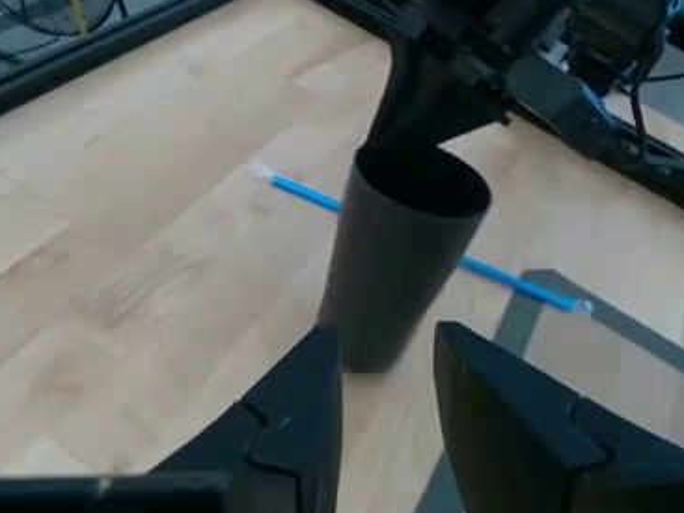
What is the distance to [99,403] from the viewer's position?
33.2cm

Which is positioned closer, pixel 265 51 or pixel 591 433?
pixel 591 433

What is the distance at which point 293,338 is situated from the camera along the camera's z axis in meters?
0.396

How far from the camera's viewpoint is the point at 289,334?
1.304ft

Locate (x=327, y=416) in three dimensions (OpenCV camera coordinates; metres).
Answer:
(-0.002, 0.020, 0.075)

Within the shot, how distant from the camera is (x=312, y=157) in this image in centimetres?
51.4

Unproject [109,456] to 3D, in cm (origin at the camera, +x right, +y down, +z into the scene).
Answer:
(-12.3, 10.5, 31.7)

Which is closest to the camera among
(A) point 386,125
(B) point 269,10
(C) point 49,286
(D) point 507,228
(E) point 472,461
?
(E) point 472,461

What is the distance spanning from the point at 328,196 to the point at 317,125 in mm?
93

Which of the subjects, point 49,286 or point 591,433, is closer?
point 591,433

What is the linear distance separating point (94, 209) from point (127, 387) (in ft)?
0.451

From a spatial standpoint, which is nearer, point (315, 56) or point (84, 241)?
point (84, 241)

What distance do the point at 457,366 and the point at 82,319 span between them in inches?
12.64

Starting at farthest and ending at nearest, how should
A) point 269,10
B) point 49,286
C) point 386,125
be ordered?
point 269,10
point 49,286
point 386,125

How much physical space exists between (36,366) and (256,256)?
15.8 cm

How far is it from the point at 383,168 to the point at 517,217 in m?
0.246

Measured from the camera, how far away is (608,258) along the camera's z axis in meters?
0.543

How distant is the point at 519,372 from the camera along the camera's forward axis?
84 millimetres

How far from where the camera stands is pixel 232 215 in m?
0.448

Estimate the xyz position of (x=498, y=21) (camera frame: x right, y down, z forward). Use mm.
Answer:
(74, -112, 284)

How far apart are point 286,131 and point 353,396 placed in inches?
9.86

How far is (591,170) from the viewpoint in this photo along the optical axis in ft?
2.049

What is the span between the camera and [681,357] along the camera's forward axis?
1.603 ft
